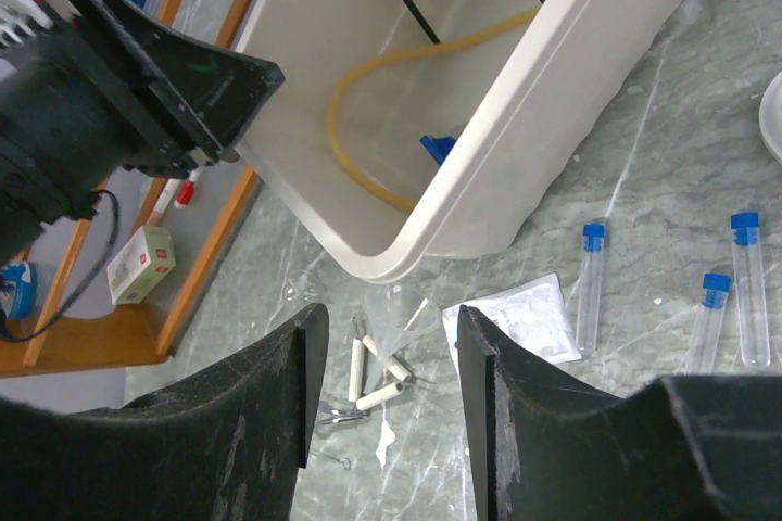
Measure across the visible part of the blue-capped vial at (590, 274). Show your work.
Actual span ≈ 8.6 cm
Edge pixels: (584, 356), (595, 223)
Span in the image = √((595 − 584)² + (356 − 223)²) = 133 px
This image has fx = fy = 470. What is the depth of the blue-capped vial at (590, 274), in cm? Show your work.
Distance = focal length × actual span ÷ span in the image = 470 × 8.6 ÷ 133 = 30.4 cm
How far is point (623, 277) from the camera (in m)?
0.298
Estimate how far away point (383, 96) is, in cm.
40.7
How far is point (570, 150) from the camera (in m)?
0.307
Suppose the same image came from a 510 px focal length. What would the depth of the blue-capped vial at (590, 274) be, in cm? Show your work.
Distance = focal length × actual span ÷ span in the image = 510 × 8.6 ÷ 133 = 33.0 cm
